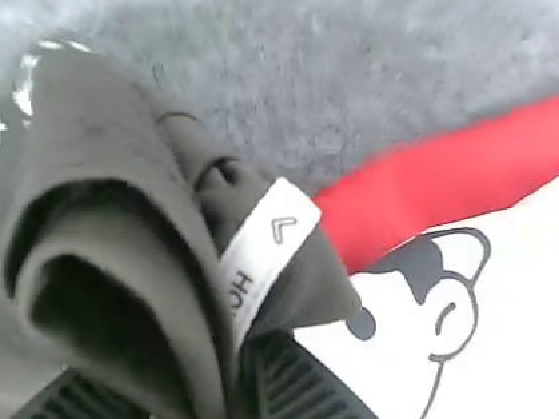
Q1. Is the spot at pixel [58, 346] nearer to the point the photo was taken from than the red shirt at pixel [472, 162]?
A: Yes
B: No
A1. A

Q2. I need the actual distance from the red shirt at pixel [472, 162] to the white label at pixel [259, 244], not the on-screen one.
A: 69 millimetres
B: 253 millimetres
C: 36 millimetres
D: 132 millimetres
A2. D

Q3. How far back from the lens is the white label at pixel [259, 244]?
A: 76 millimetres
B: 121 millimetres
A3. B

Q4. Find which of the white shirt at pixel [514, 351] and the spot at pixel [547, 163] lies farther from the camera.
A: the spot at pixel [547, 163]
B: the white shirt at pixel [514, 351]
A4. A

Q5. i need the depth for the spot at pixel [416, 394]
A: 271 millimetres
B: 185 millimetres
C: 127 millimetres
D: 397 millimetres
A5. B

